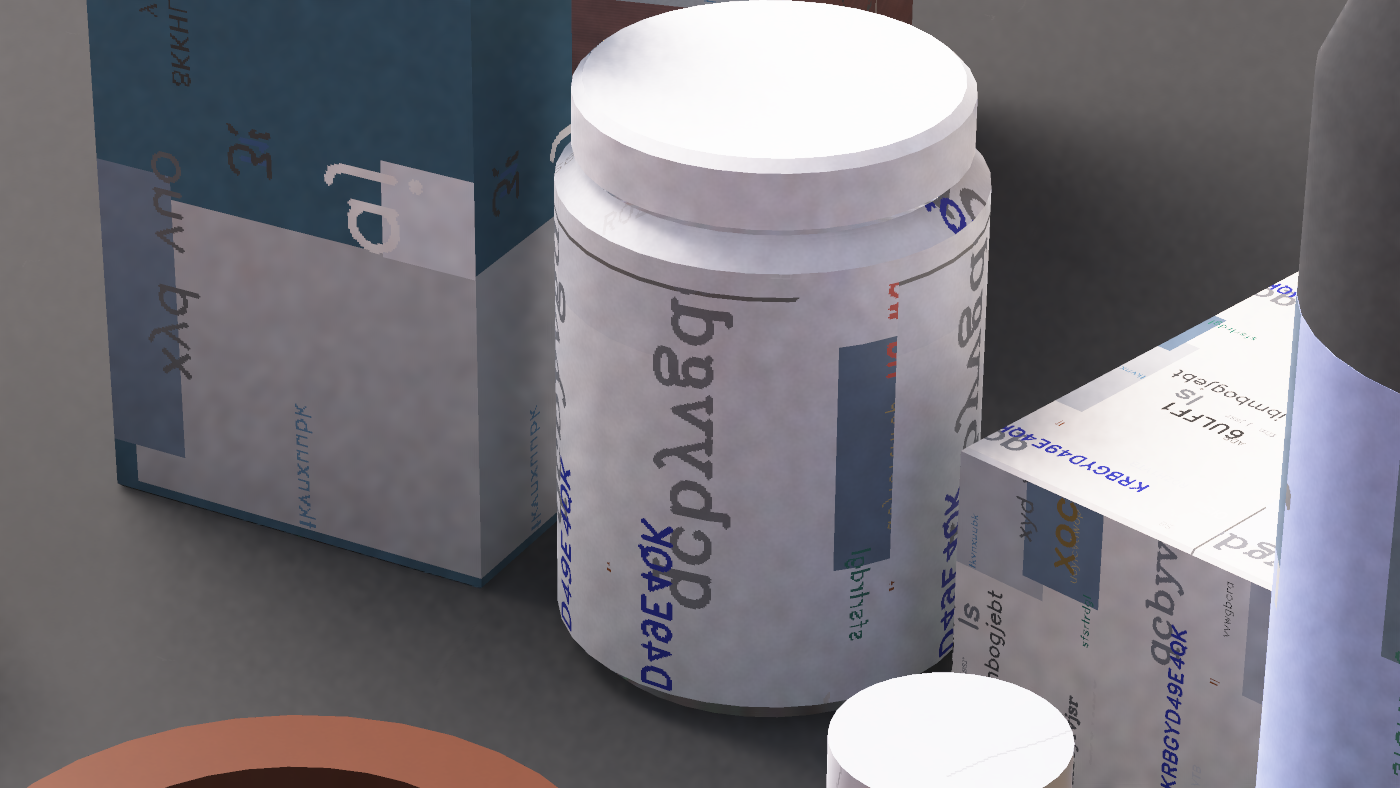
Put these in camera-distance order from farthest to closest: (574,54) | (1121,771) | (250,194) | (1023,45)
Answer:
(1023,45)
(574,54)
(250,194)
(1121,771)

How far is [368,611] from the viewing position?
0.847 meters

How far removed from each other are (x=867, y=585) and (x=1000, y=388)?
14.0 centimetres

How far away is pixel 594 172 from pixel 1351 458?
19.7 cm

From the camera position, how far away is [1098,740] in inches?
30.59

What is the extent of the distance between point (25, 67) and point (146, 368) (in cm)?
22.2

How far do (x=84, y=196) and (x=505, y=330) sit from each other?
0.671ft

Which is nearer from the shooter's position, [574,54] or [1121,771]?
[1121,771]

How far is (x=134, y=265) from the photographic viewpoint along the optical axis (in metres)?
0.861

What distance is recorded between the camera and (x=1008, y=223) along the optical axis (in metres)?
1.000

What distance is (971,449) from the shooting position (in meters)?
0.775

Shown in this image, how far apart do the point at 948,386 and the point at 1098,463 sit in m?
0.036

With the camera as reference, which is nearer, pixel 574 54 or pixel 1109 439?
pixel 1109 439

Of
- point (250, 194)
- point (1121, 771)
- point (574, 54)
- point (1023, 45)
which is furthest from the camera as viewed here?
point (1023, 45)

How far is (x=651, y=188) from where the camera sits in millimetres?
767

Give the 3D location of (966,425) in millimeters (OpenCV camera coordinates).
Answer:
(49, 6, 804)

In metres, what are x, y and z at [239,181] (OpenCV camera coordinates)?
(-0.089, -0.041, 0.839)

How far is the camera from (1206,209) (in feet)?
3.306

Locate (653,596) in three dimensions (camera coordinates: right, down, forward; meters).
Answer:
(-0.009, 0.037, 0.802)

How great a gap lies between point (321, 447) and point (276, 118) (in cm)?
7.0

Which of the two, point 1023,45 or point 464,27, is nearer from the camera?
point 464,27

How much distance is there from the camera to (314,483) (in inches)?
33.98

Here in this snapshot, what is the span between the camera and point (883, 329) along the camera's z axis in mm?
775
